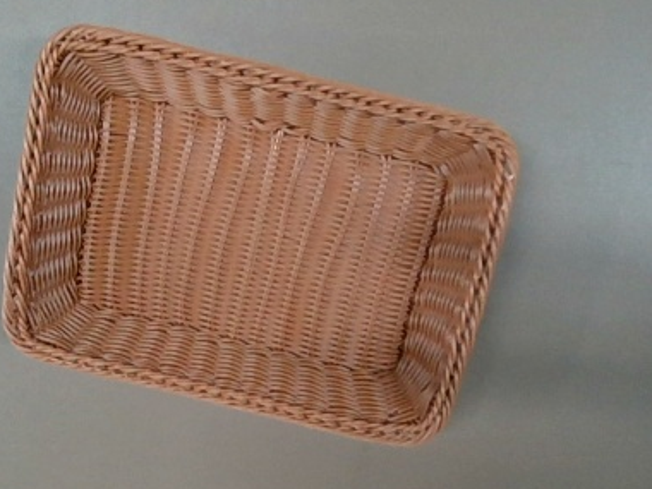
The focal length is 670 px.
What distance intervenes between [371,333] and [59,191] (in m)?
0.269

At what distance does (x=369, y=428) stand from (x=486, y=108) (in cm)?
26.1

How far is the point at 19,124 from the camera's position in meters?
0.517

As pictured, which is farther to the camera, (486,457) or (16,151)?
(486,457)

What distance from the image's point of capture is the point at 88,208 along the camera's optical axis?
52.5cm

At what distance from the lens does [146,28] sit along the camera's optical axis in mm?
513

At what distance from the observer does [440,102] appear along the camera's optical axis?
1.738 ft

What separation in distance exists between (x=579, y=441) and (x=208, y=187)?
0.378 metres

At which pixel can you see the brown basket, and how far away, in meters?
(64, 170), 0.495 meters

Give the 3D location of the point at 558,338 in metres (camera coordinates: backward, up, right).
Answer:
(-0.559, -0.079, 0.191)

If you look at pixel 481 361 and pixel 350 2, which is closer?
pixel 350 2

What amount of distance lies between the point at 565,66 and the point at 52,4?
0.395 m

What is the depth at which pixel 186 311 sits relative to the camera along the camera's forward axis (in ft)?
1.767

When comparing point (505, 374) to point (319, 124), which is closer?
point (319, 124)

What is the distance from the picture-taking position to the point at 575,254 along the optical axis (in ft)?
1.805

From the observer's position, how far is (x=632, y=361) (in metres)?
0.564

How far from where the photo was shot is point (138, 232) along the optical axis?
52.8 centimetres

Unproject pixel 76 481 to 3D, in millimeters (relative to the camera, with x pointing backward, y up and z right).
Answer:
(-555, -208, -220)
